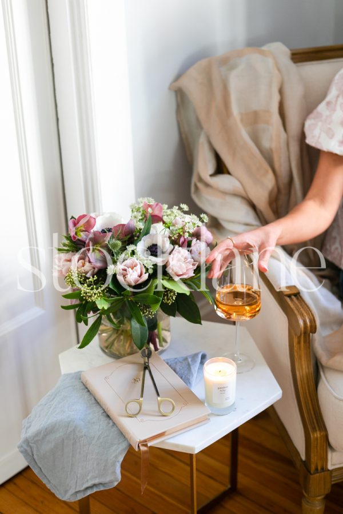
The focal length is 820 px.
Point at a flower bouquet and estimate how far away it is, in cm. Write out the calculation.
Position in the image: (134, 269)
Edge pixels: (62, 295), (211, 241)
Size in pixels = sqrt((211 - 62)^2 + (295 - 241)^2) = 158 px
True size ≈ 25.3 cm
Distance from the camera = focal length * true size / size in pixels = 820 * 25.3 / 158 = 131.3 cm
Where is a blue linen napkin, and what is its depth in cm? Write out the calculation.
Position in the image: (83, 436)
Edge pixels: (33, 470), (203, 352)
Size in pixels = sqrt((203 - 33)^2 + (470 - 352)^2) = 207 px
True size ≈ 32.3 cm
Distance from the camera = focal length * true size / size in pixels = 820 * 32.3 / 207 = 128.0 cm
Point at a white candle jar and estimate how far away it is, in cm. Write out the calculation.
Position in the image: (220, 384)
Edge pixels: (219, 357), (220, 413)
Size in pixels = sqrt((220 - 219)^2 + (413 - 357)^2) = 56 px
True size ≈ 8.9 cm
Distance from the camera = focal length * true size / size in pixels = 820 * 8.9 / 56 = 130.3 cm
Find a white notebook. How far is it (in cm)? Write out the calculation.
Position in the image: (129, 388)
Edge pixels: (82, 372), (203, 422)
Size in pixels = sqrt((203 - 82)^2 + (422 - 372)^2) = 131 px
True size ≈ 20.9 cm
Distance from the camera = focal length * true size / size in pixels = 820 * 20.9 / 131 = 130.8 cm
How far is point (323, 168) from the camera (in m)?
1.61
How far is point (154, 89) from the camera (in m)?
1.73
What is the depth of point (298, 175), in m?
1.71
